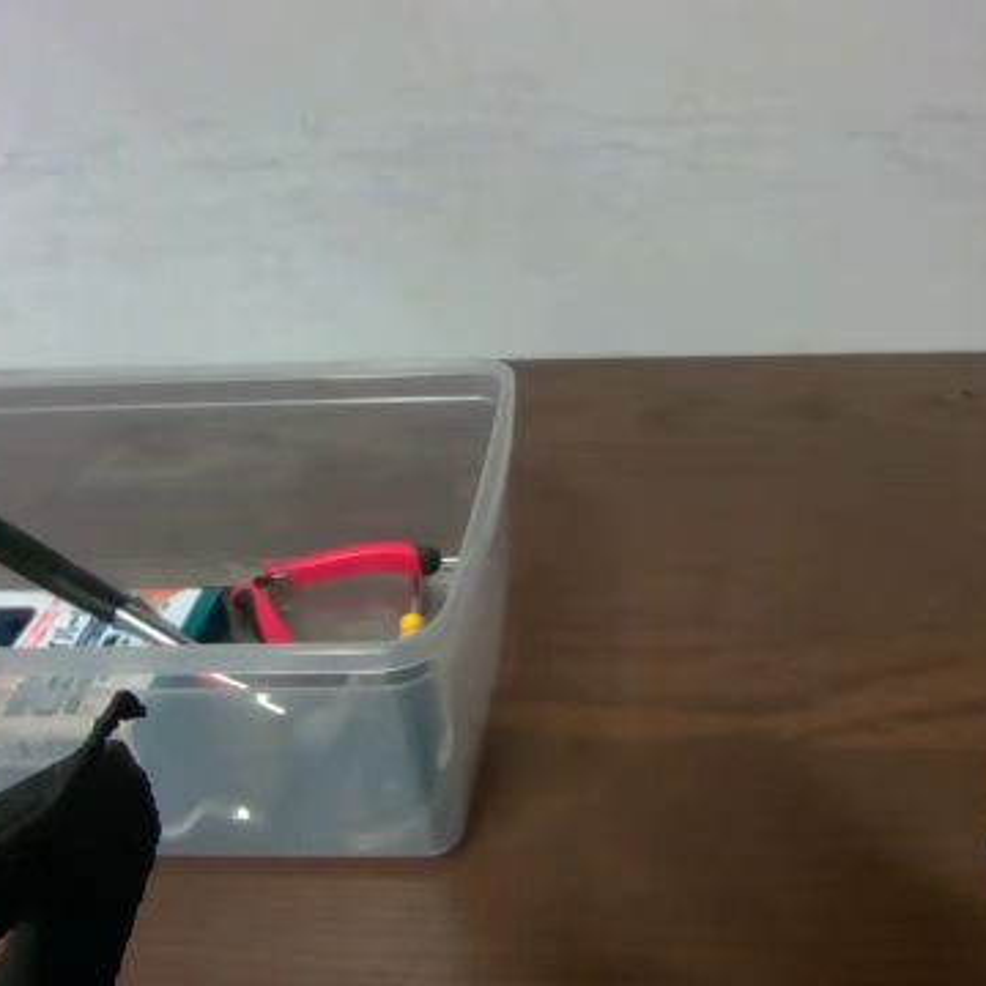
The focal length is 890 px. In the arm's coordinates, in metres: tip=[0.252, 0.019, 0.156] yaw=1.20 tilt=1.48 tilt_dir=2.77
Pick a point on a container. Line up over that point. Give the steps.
Container: pixel (179, 475)
Spot straight below the gripper: below the picture
Gap right in the picture: about -0.189 m
Gap up in the picture: about 0.293 m
Picture right, in the arm's axes = (cos(yaw), sin(yaw)) = (cos(1.20), sin(1.20)) = (0.362, 0.932)
Picture up, in the arm's axes = (-sin(yaw), cos(yaw)) = (-0.932, 0.362)
Move = gap right * picture right + gap up * picture up = -0.189 * (0.362, 0.932) + 0.293 * (-0.932, 0.362) = (-0.341, -0.070) m
Goal = tip + move = (0.252, 0.019) + (-0.341, -0.070) = (-0.089, -0.051) m
Length of the move = sqrt((-0.341)^2 + (-0.070)^2) = 0.348 m
Lined up already (within 0.02 m)? 0.348 >= 0.02, so no
